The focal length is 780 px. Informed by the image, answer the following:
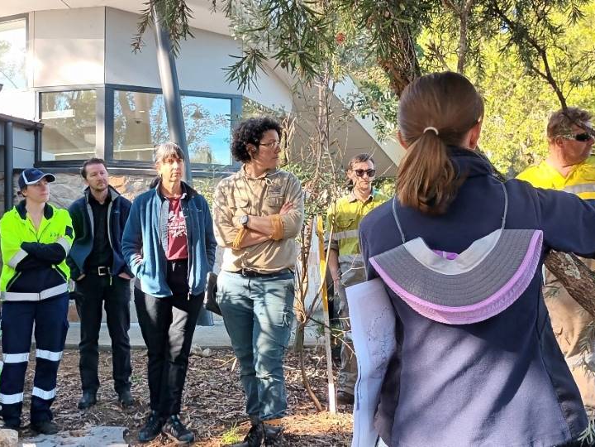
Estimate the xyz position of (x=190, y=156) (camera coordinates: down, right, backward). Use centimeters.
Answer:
(-110, -177, -1275)

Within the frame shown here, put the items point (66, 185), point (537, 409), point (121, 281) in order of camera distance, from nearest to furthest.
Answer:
point (537, 409) → point (121, 281) → point (66, 185)

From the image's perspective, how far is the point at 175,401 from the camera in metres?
5.20

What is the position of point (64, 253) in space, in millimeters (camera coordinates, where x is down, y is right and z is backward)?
(224, -1728, -5664)

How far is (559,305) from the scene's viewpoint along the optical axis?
4.69 meters

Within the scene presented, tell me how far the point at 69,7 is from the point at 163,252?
8204 mm

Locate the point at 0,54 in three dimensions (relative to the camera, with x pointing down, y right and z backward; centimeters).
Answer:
(-277, -486, -1241)

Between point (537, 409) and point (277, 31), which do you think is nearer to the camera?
point (537, 409)

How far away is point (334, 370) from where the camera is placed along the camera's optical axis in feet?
23.5

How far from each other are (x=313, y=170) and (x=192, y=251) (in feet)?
6.05

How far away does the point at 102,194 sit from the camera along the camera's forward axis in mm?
6565

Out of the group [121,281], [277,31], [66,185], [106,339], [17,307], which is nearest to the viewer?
[277,31]

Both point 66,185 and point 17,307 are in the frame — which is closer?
point 17,307

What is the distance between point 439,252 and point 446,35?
2.72 m

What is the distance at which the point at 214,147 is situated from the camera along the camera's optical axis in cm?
1286

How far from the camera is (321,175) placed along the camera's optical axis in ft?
21.7

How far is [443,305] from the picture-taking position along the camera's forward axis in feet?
6.46

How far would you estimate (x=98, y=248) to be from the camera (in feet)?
21.2

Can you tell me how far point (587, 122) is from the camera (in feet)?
13.1

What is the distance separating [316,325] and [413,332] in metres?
4.79

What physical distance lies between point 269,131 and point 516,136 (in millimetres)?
13448

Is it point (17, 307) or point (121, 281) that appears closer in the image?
point (17, 307)

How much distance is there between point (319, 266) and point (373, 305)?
4.52 meters
